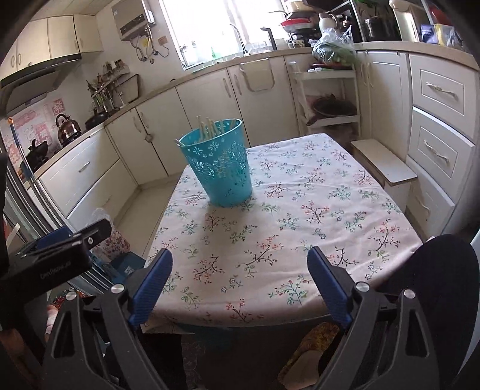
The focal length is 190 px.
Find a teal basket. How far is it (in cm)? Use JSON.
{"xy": [218, 168], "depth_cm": 33.2}
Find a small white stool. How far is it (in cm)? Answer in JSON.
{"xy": [384, 165], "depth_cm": 58.9}
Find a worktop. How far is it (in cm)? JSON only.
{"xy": [300, 210], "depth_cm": 33.2}
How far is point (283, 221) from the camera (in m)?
0.32
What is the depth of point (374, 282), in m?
0.18
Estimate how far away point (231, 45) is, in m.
1.22
